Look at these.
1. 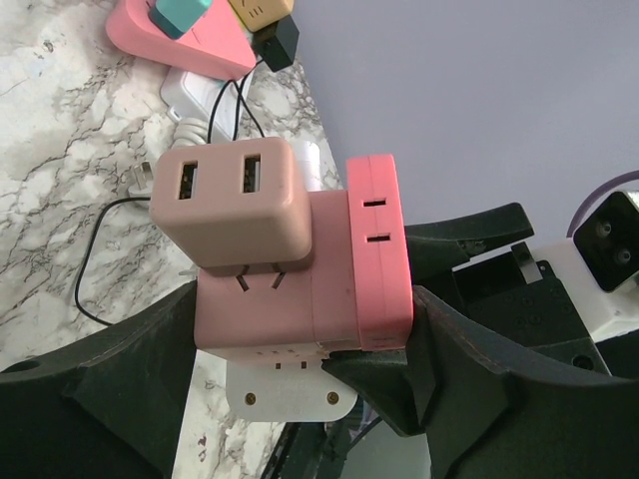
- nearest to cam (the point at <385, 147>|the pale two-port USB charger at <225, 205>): The pale two-port USB charger at <225, 205>
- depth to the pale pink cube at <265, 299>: 13.3 centimeters
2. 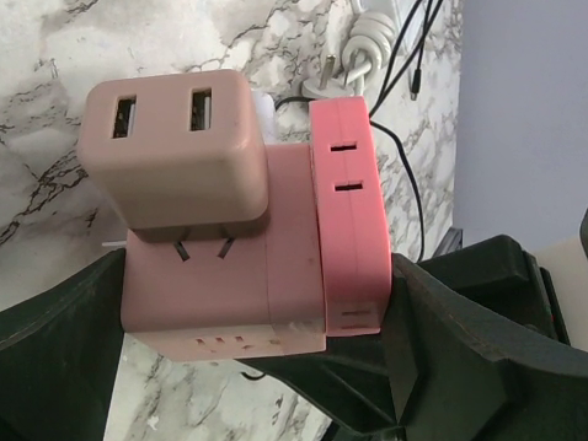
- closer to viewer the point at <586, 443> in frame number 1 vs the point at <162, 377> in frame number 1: The point at <586, 443> in frame number 1
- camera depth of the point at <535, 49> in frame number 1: 58.1 centimeters
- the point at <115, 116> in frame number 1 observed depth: 31.2 centimeters
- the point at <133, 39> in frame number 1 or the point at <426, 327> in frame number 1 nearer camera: The point at <426, 327> in frame number 1
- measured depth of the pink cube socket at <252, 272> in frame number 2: 13.4 centimeters
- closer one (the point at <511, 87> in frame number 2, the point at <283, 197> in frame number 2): The point at <283, 197> in frame number 2
